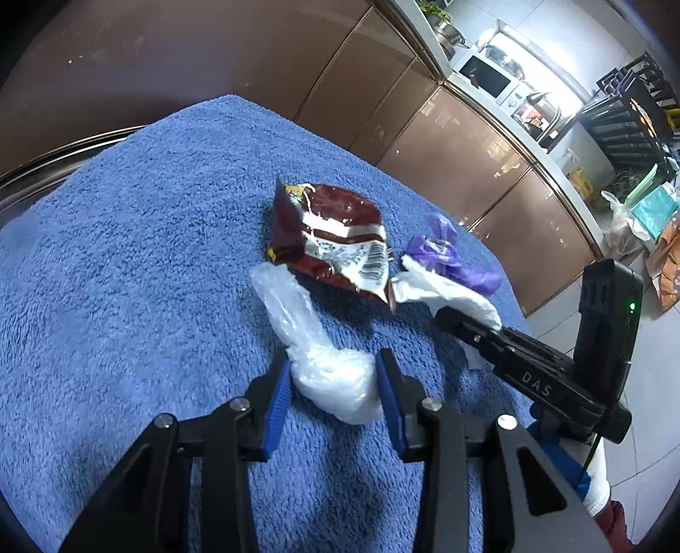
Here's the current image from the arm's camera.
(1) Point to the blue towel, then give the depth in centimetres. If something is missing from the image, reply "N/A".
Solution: <149, 254>, 11.4 cm
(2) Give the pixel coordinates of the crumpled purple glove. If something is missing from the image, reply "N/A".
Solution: <446, 254>
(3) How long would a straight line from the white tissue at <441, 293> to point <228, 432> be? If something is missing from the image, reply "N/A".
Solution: 15.5 cm.
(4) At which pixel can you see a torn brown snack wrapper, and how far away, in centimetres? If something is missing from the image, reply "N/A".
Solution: <335, 238>, 16.4 cm
